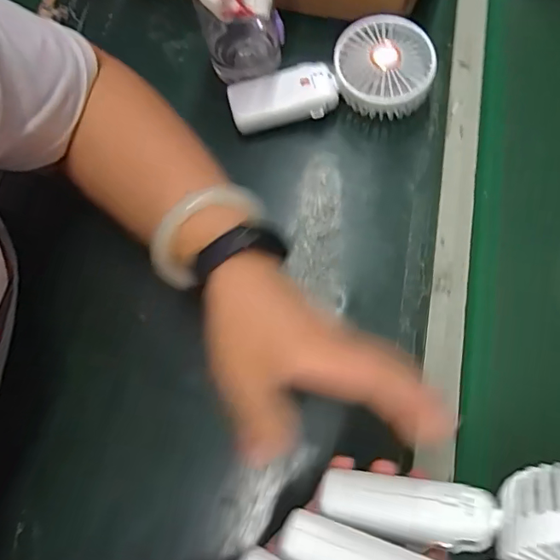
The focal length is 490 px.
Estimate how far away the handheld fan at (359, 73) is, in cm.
45.3
